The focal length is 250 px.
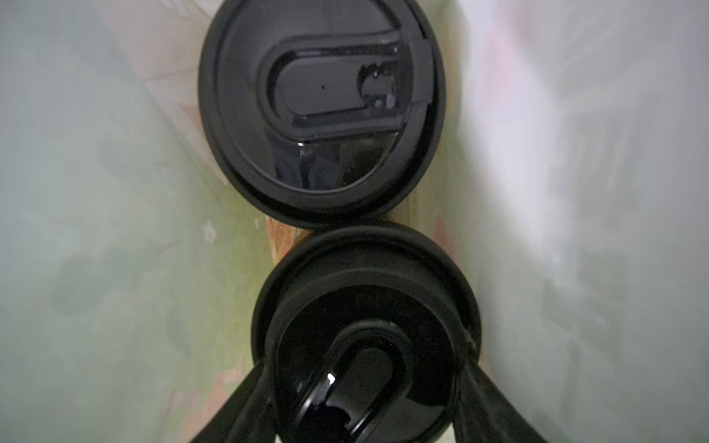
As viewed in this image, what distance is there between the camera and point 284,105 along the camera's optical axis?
80 millimetres

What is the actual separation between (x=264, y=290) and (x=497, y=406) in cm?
7.6

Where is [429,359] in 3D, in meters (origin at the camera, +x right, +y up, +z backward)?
(0.020, -0.041, -0.077)

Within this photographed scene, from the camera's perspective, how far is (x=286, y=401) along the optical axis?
0.079m

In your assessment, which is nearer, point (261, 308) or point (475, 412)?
point (475, 412)

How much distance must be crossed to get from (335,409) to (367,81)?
0.321 ft

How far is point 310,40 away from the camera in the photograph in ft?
0.247

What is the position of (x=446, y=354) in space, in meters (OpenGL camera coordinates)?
(0.025, -0.039, -0.076)

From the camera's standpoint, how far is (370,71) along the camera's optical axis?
0.260 feet

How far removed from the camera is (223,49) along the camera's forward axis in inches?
3.04

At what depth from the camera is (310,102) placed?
0.264 feet

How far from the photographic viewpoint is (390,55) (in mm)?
78

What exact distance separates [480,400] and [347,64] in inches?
3.81

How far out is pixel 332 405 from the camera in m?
0.077

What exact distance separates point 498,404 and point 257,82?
10.7cm
